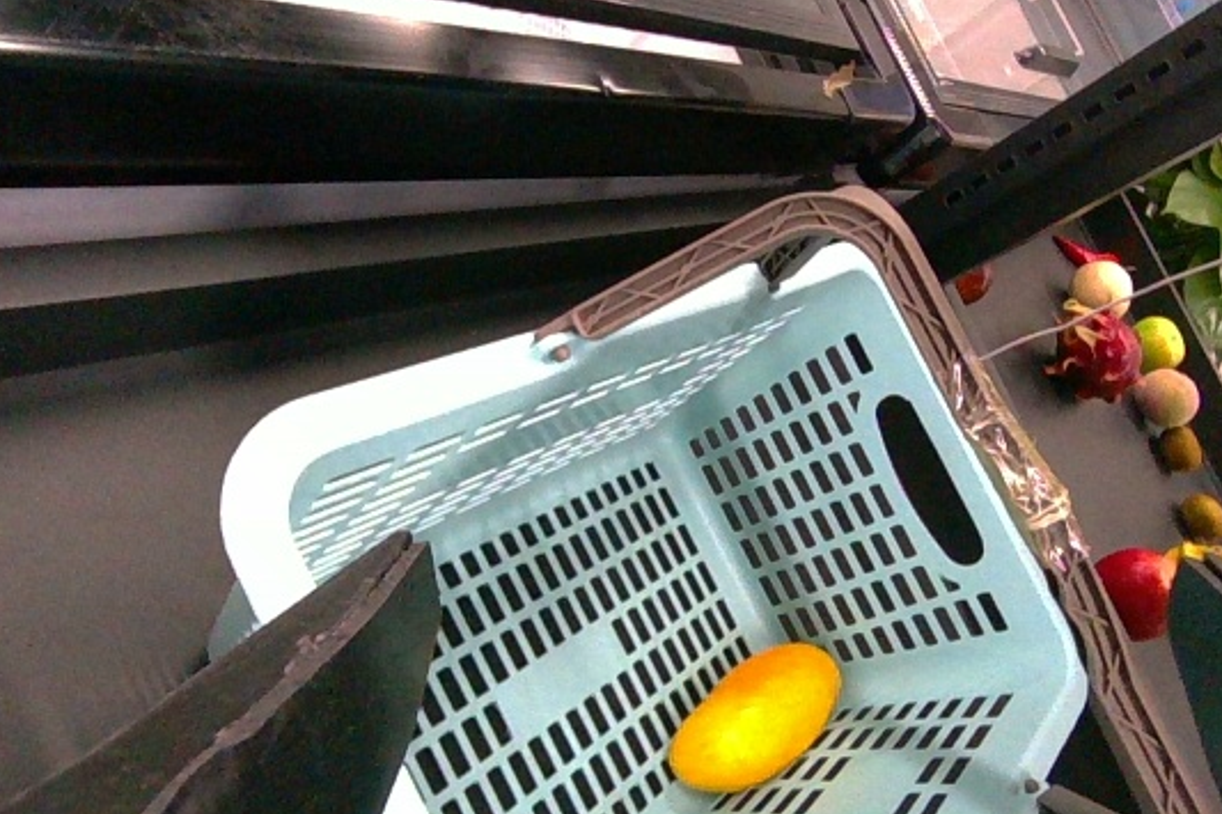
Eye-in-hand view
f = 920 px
Actual length of the mango, please.
[A] 23.9 cm [B] 5.7 cm [C] 49.1 cm [D] 11.6 cm
[D]
How much jaw opening does the mango require?
[A] 3.1 cm [B] 6.3 cm
[B]
At what distance from the camera does the pale-blue basket appear?
[A] 54.8 cm [B] 18.0 cm [C] 31.4 cm [D] 95.8 cm
[A]
Give me the direct distance from the mango at (760, 718) to the pale-blue basket at (945, 620).
[A] 12.6 cm [B] 4.1 cm [C] 7.2 cm
[A]
